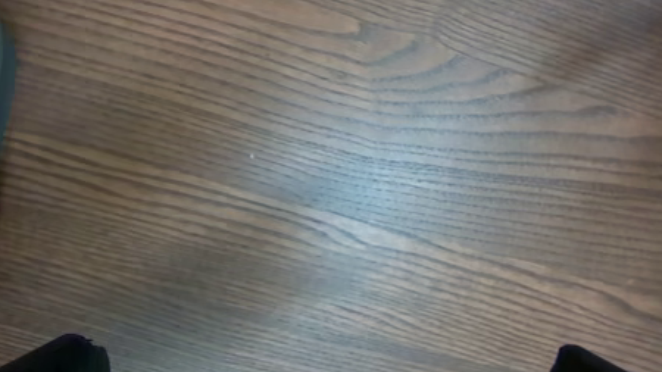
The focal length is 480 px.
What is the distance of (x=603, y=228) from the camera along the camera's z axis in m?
0.332

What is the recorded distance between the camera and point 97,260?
0.928ft

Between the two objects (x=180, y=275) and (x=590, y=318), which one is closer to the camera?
(x=180, y=275)

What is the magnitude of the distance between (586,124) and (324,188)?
186mm

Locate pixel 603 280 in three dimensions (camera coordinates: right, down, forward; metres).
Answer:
(0.190, 0.066, 0.332)

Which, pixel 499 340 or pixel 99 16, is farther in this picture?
pixel 499 340

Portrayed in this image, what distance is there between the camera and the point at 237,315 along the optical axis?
295 millimetres

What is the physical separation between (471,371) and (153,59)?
0.285m

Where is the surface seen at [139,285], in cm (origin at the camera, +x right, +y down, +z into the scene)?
(-11.7, 6.1, 28.6)

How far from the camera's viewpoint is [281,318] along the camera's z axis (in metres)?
0.299

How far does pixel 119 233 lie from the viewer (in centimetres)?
28.5

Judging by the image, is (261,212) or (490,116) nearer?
(261,212)

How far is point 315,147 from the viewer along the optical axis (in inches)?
11.85

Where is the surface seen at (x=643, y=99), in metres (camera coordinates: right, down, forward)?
(0.218, -0.060, 0.336)

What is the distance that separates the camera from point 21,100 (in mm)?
276

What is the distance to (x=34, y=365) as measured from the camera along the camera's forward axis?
76 millimetres

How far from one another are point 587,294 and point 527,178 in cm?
9.3

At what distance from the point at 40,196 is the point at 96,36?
0.100 m

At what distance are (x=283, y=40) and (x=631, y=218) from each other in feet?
0.878

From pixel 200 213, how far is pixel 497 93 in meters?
0.207

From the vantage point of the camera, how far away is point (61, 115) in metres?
0.279
